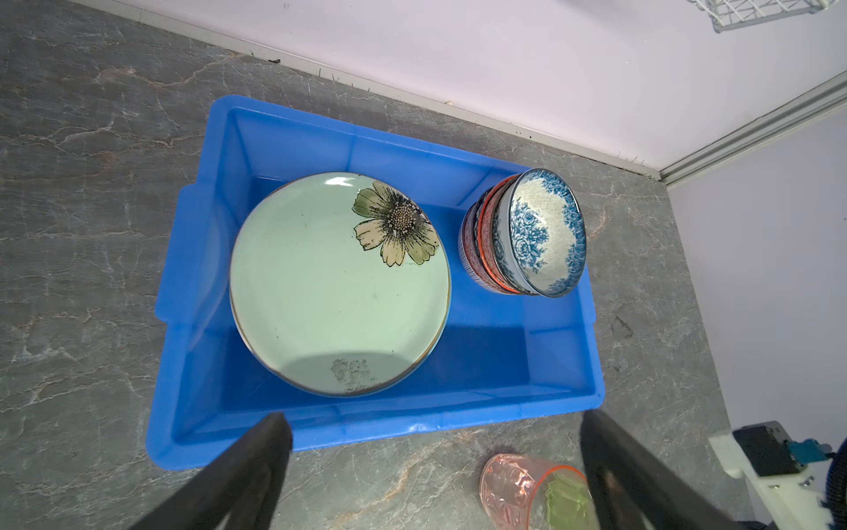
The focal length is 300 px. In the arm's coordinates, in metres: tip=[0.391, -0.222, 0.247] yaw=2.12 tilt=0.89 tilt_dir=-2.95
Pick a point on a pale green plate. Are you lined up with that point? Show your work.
Pale green plate: pixel (339, 271)
Going straight down, the gripper lands at: (340, 399)
Gap right in the image ≈ -0.010 m
Gap up in the image ≈ 0.108 m
Image right, in the arm's axes = (cos(yaw), sin(yaw)) = (cos(2.12), sin(2.12)) = (-0.522, 0.853)
Image up, in the arm's axes = (-sin(yaw), cos(yaw)) = (-0.853, -0.522)
Move = gap right * image right + gap up * image up = -0.010 * (-0.522, 0.853) + 0.108 * (-0.853, -0.522) = (-0.087, -0.065) m
Goal = tip + move = (0.391, -0.222) + (-0.087, -0.065) = (0.304, -0.287) m
Length of the move = sqrt((-0.087)^2 + (-0.065)^2) = 0.109 m
Lined up (within 0.02 m)? 0.109 >= 0.02, so no
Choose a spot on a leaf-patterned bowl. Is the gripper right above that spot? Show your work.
Leaf-patterned bowl: pixel (539, 227)
Going straight down, the gripper lands at: (340, 399)
Gap right in the image ≈ 0.198 m
Gap up in the image ≈ 0.165 m
Image right, in the arm's axes = (cos(yaw), sin(yaw)) = (cos(2.12), sin(2.12)) = (-0.522, 0.853)
Image up, in the arm's axes = (-sin(yaw), cos(yaw)) = (-0.853, -0.522)
Move = gap right * image right + gap up * image up = 0.198 * (-0.522, 0.853) + 0.165 * (-0.853, -0.522) = (-0.244, 0.083) m
Goal = tip + move = (0.391, -0.222) + (-0.244, 0.083) = (0.147, -0.139) m
Length of the move = sqrt((-0.244)^2 + 0.083^2) = 0.258 m
Lined up (within 0.02 m)? 0.258 >= 0.02, so no
